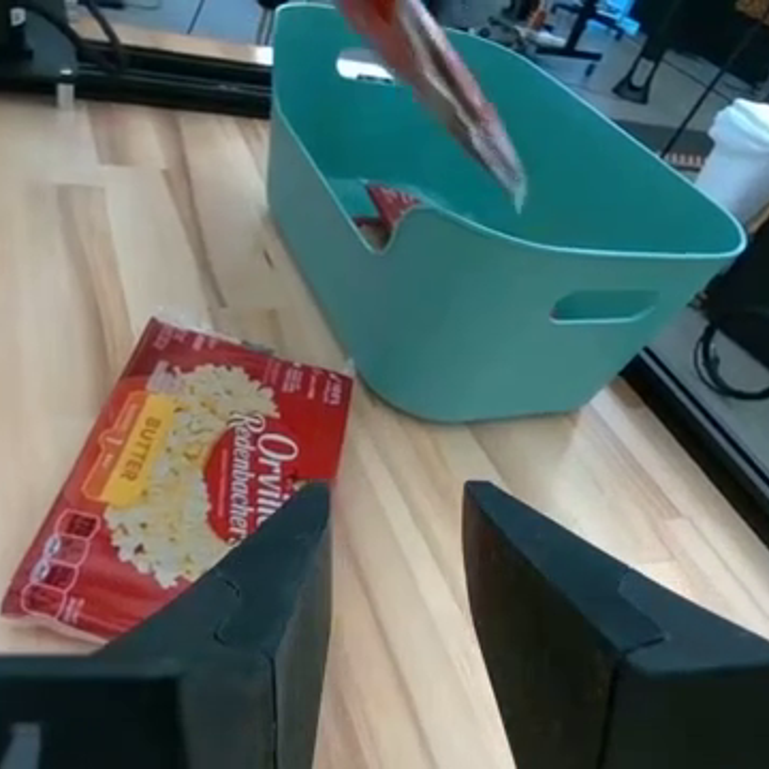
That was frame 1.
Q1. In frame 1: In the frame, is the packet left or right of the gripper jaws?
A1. left

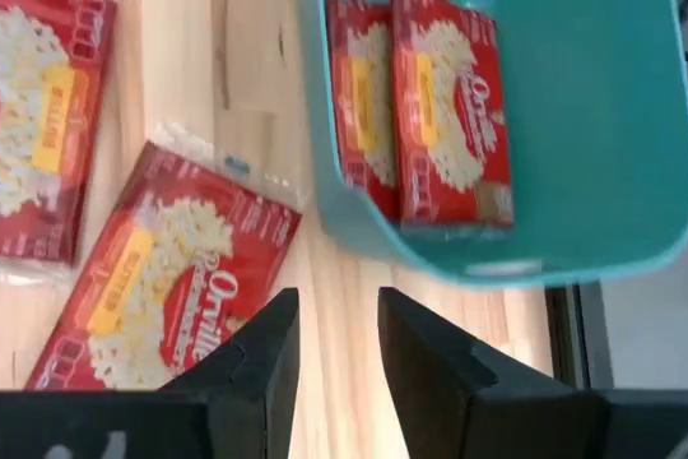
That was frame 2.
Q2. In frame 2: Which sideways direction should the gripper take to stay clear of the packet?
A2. left

